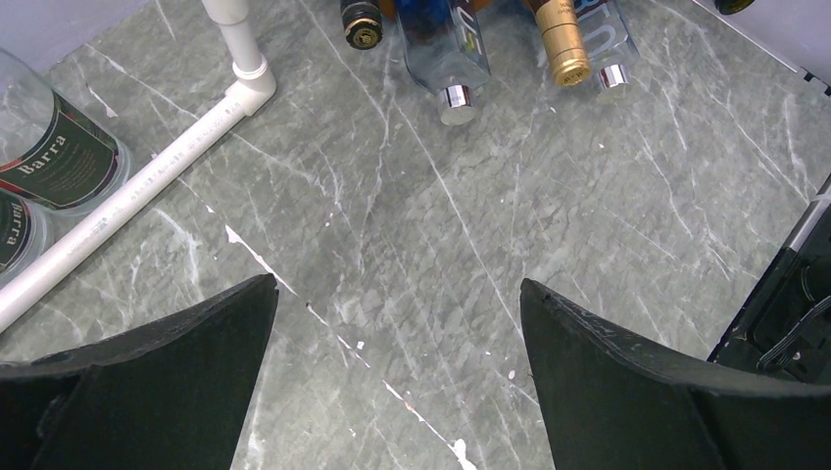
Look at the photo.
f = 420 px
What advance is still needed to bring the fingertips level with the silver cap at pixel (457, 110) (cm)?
24.9 centimeters
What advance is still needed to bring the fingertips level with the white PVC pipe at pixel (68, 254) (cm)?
14.0 centimeters
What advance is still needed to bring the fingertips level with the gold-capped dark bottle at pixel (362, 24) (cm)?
23.0 centimeters
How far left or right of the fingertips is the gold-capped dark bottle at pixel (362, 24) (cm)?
left 3.4 centimeters
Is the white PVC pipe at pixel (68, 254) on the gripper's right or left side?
left
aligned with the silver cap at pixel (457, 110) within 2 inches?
no
